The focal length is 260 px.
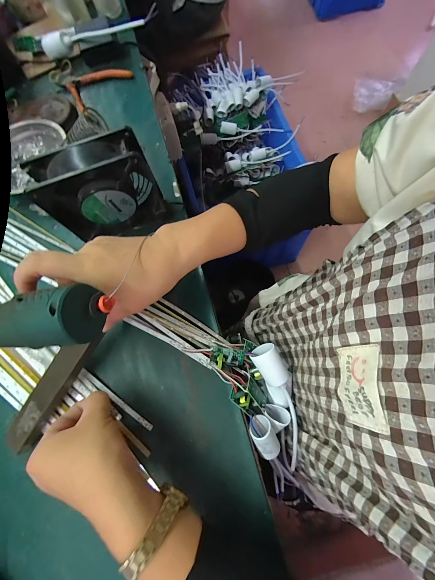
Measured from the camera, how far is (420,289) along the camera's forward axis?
0.552 feet

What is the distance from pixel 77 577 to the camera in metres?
0.27

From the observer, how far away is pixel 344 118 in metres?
1.42

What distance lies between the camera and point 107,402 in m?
0.24

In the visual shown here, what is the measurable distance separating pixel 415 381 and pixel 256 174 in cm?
76.4

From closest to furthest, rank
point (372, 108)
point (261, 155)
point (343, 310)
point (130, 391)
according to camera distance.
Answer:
point (343, 310) < point (130, 391) < point (261, 155) < point (372, 108)

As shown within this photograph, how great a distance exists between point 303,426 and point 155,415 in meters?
0.19

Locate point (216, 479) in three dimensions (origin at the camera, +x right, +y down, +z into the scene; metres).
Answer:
(-0.001, 0.204, 0.275)

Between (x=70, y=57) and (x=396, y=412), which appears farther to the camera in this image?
(x=70, y=57)

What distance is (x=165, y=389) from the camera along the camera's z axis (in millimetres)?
303

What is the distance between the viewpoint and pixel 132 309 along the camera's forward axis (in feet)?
0.79

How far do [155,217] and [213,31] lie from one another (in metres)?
0.98

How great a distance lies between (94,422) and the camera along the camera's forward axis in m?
0.22

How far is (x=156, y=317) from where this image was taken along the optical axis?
0.31 meters

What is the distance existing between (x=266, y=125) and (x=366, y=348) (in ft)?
2.69

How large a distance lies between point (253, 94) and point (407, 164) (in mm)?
727

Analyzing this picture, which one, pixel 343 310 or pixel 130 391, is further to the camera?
pixel 130 391

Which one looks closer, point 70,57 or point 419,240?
point 419,240

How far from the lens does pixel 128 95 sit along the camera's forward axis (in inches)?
17.07

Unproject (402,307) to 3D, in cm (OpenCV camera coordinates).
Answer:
(12.6, 1.2, 17.5)

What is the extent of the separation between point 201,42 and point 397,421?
4.151ft

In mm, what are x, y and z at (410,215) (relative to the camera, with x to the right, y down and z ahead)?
(146, -57, 193)

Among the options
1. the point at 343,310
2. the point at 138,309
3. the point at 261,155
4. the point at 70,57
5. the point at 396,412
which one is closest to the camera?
the point at 396,412
